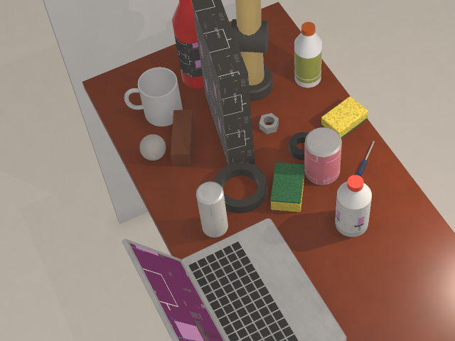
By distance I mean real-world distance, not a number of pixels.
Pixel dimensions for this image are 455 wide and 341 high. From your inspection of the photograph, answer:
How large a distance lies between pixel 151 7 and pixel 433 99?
1238mm

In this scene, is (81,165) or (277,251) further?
(81,165)

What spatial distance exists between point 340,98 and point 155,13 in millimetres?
531

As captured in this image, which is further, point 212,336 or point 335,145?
point 335,145

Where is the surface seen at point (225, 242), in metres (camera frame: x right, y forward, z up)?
(-0.005, 1.719, -0.145)

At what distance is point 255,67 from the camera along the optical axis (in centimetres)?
186.8

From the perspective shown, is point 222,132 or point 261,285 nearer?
point 261,285

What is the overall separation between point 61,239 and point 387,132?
3.719 ft

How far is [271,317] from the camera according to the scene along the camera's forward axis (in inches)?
63.75

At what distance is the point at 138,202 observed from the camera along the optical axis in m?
2.709

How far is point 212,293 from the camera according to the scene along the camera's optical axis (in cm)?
165.7

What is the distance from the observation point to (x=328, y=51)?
310.5cm

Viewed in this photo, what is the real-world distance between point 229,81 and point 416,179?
1.333 metres

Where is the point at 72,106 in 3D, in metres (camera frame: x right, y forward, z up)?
(-0.549, 3.044, 0.226)

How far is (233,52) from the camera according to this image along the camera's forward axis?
63.77 inches

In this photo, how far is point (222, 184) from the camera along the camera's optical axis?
70.37 inches

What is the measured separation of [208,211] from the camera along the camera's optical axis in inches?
65.08
